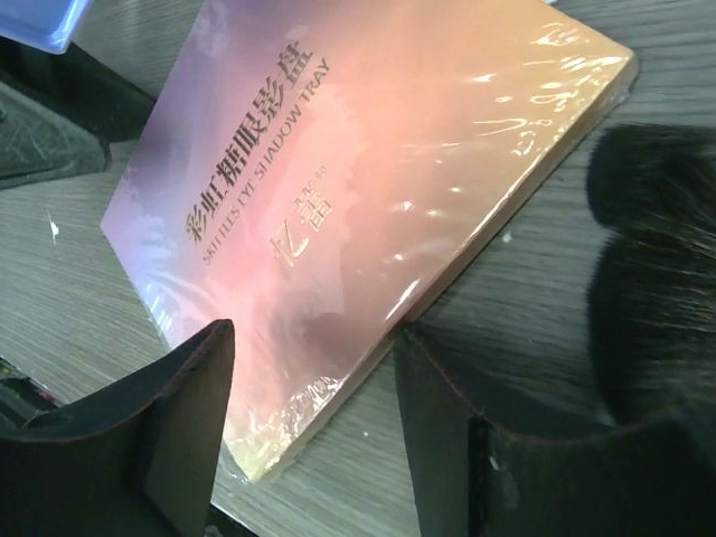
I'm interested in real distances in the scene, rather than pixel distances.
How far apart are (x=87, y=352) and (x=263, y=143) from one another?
0.558ft

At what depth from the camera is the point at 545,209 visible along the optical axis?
0.431ft

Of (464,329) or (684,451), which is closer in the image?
(684,451)

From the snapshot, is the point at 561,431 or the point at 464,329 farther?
the point at 464,329

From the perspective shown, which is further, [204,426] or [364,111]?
[364,111]

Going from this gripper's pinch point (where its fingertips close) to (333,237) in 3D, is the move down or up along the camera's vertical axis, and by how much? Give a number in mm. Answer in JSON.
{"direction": "up", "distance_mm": 30}

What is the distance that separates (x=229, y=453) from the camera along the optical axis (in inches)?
7.70

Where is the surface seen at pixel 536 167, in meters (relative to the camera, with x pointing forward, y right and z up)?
(0.126, 0.045, 0.025)

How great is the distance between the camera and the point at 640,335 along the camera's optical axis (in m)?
0.118

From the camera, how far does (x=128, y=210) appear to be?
225 mm

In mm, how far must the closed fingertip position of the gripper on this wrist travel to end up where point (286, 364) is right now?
26

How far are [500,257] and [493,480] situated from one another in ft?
0.262

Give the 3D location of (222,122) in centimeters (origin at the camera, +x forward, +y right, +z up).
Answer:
(18.9, -5.4, 5.8)

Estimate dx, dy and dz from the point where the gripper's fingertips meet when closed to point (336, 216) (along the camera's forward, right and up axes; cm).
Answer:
(1.0, 0.7, 3.7)

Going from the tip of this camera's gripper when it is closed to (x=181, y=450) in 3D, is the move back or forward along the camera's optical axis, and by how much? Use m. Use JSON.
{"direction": "back", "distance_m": 0.057}

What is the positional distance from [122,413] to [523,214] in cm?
10.9

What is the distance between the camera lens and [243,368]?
178mm

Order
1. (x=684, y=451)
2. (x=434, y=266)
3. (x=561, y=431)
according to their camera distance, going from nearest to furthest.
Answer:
(x=684, y=451), (x=561, y=431), (x=434, y=266)

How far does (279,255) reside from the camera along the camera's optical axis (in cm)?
17.1

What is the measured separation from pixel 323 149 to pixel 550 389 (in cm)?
10.0

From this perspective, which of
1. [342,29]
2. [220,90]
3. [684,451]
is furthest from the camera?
[220,90]

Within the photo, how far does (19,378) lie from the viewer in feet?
1.019

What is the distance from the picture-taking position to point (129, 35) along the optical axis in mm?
240

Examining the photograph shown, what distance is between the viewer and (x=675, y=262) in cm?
11.5

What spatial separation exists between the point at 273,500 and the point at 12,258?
10.38 inches

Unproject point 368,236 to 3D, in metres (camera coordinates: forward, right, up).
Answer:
(0.151, 0.003, 0.010)

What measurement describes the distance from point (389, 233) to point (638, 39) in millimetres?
77
